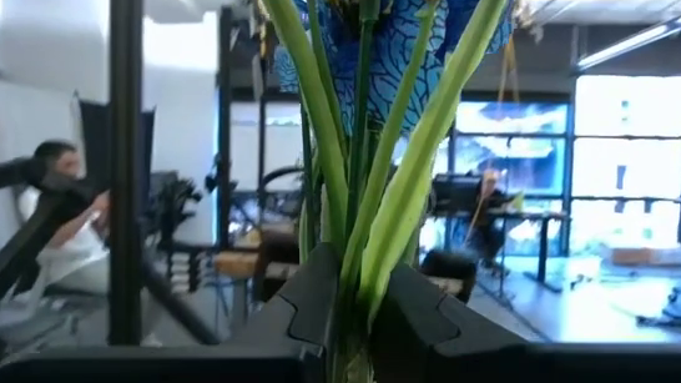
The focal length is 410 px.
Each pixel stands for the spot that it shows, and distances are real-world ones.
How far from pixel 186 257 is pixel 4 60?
2715mm

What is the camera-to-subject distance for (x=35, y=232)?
63.6cm

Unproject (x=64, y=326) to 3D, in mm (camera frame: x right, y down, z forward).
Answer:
(-1911, 933, 2660)

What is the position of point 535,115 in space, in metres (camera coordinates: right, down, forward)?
(2.135, -0.835, 4.560)

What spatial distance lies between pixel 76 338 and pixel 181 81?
2.173 metres

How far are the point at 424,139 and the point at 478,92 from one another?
4.821 meters

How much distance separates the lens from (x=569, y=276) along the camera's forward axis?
4.306 m

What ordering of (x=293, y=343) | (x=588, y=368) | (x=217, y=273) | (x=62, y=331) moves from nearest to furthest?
(x=588, y=368) → (x=293, y=343) → (x=217, y=273) → (x=62, y=331)

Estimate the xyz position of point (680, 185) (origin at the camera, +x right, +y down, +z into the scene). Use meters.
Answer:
(3.667, -0.065, 4.554)

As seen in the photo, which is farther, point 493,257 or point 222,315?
point 493,257

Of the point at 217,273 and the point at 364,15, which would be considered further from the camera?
the point at 217,273

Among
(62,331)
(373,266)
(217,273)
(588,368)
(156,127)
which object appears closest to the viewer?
(588,368)

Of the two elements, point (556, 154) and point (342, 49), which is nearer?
point (342, 49)

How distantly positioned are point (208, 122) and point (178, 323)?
3.147 meters

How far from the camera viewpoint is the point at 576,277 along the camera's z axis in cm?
425.8

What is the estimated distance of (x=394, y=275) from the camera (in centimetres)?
8.4

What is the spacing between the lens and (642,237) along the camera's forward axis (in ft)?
15.035

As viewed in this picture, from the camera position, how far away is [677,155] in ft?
14.973

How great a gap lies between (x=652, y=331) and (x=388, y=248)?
396.1 cm

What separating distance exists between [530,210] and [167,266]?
3953 millimetres

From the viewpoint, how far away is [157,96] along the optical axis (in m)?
3.483

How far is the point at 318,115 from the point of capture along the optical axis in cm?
9.4

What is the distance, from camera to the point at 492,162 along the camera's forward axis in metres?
4.569
